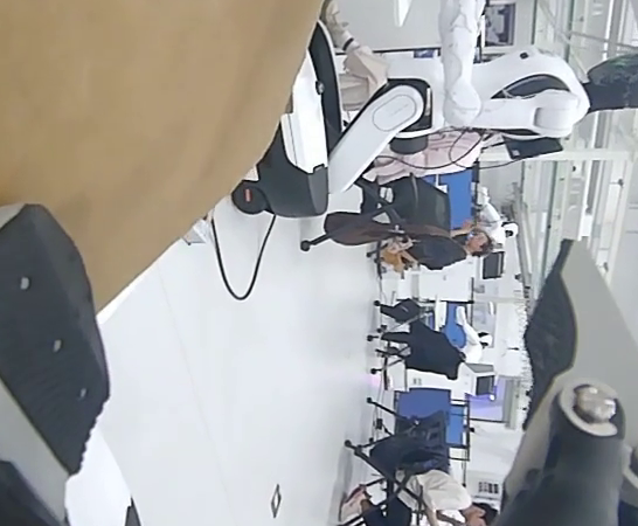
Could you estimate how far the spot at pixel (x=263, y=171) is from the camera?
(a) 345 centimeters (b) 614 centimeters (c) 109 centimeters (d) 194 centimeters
(d) 194 centimeters
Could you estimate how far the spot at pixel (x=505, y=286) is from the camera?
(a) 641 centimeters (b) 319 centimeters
(a) 641 centimeters
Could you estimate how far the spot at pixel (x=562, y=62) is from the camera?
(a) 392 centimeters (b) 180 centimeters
(b) 180 centimeters
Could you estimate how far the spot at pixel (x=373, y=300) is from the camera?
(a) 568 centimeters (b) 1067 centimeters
(a) 568 centimeters
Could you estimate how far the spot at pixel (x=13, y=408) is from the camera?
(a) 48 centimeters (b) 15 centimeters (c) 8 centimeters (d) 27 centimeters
(c) 8 centimeters
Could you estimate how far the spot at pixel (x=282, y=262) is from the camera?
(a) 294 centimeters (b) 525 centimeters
(a) 294 centimeters
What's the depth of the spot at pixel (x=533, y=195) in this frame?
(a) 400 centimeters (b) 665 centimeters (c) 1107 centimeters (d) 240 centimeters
(b) 665 centimeters
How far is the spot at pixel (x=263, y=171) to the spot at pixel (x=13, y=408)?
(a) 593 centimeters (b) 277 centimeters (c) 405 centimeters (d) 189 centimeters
(d) 189 centimeters
